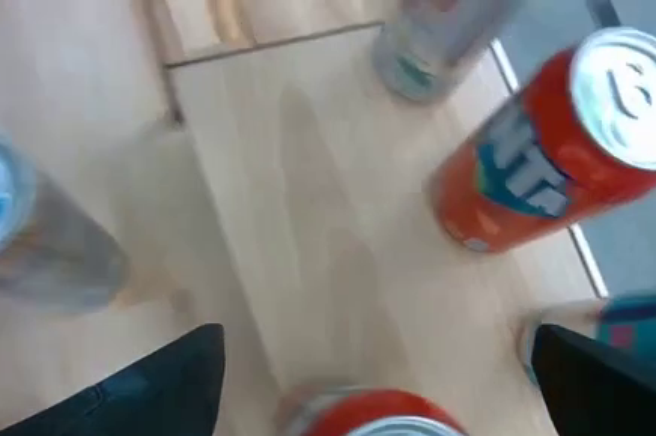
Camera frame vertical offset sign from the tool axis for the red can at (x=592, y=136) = up
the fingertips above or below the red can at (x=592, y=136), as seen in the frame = below
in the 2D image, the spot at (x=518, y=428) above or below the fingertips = below
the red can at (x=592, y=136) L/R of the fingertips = right
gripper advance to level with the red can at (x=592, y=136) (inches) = 3
